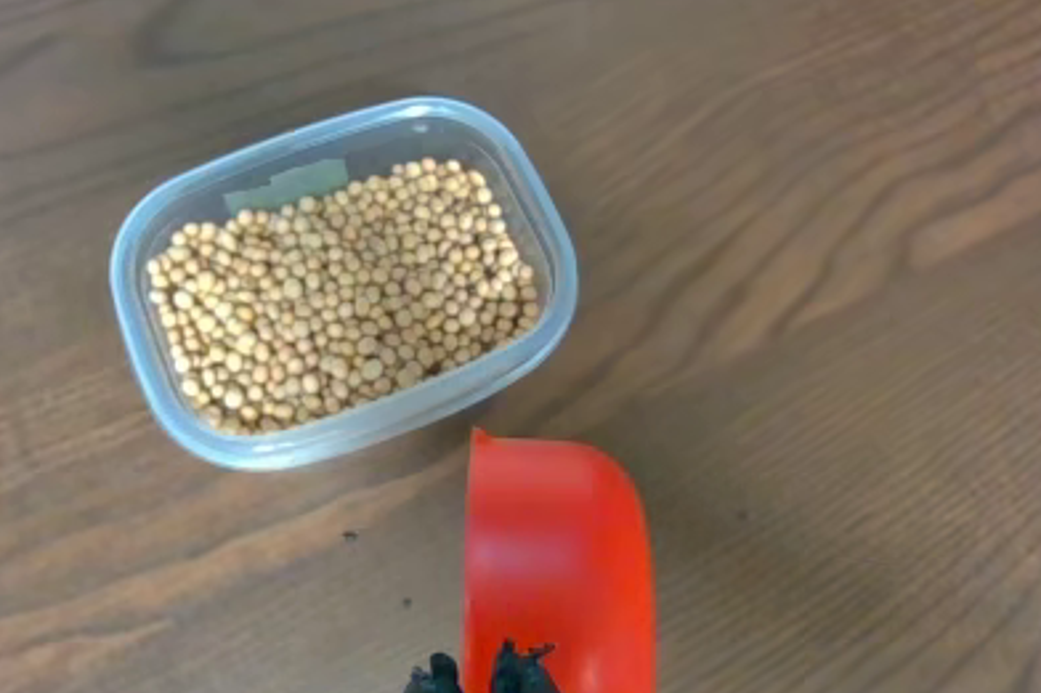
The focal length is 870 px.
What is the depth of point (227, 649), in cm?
33.6
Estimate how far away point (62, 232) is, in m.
0.384
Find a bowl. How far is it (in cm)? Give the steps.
Position in the image: (349, 147)
Endpoints: (130, 361), (554, 207)
Span in the image = √((554 - 130)² + (361 - 207)²) = 451 px
Real span ≈ 16.0 cm
Depth = focal length × real span / span in the image = 870 × 16.0 / 451 = 30.9 cm
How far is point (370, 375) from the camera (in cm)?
31.3
